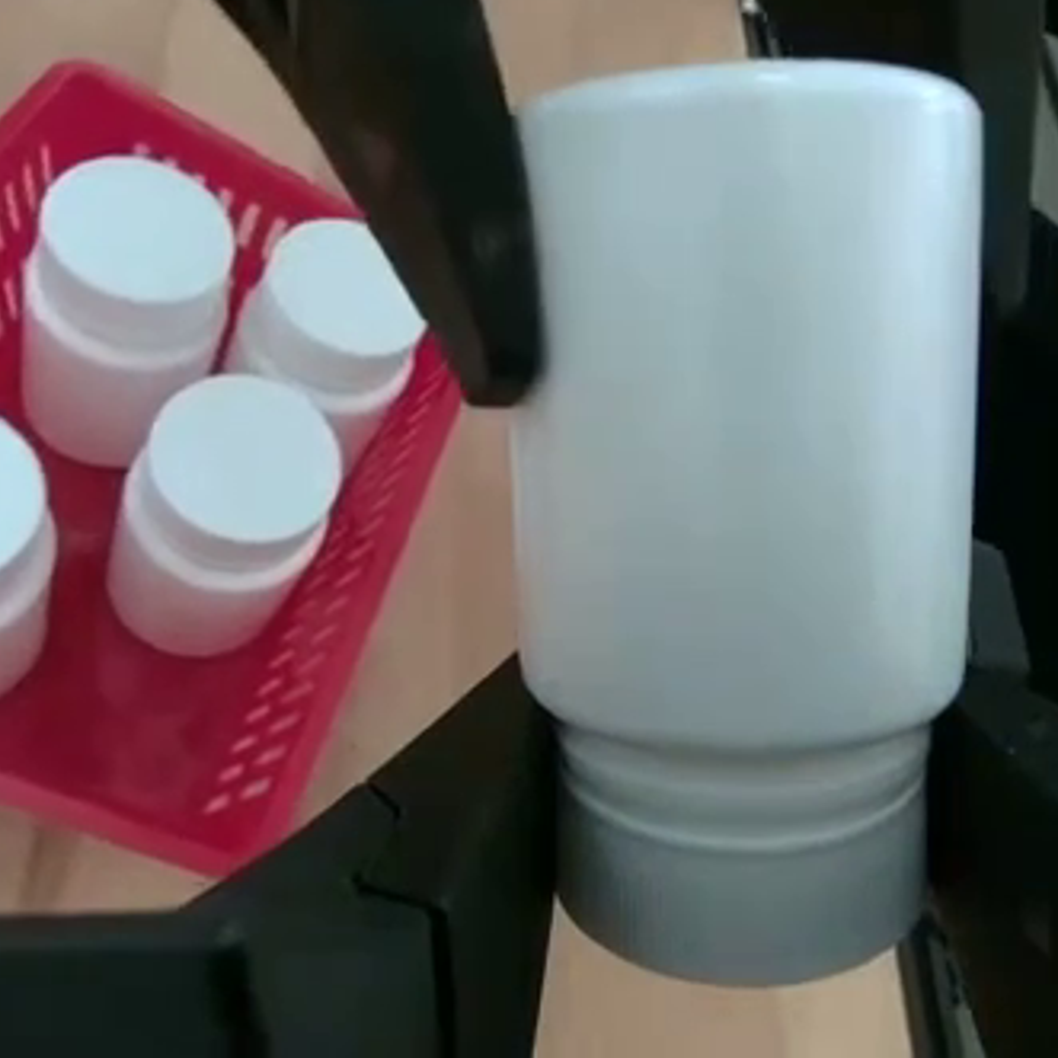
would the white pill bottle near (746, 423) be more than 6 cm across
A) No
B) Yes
A
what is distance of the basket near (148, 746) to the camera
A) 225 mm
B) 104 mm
A
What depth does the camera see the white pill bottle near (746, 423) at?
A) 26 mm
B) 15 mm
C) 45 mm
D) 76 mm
D
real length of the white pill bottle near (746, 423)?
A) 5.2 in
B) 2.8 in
B
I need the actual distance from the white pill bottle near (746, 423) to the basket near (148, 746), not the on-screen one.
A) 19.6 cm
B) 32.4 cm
A
